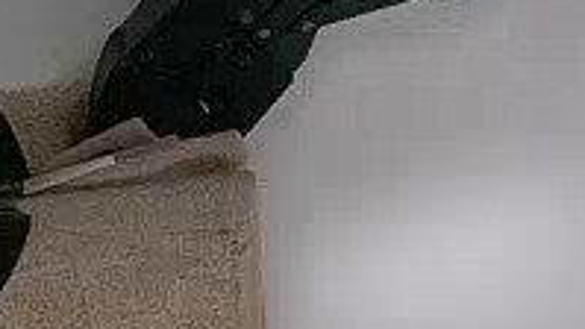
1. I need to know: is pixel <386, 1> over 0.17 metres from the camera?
yes
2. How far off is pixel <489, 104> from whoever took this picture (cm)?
33.5 centimetres
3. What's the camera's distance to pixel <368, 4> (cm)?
22.3 centimetres
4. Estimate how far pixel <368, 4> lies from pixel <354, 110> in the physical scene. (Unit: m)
0.087 metres
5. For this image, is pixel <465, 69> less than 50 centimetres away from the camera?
yes
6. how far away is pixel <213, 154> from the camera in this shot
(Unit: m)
0.240 metres
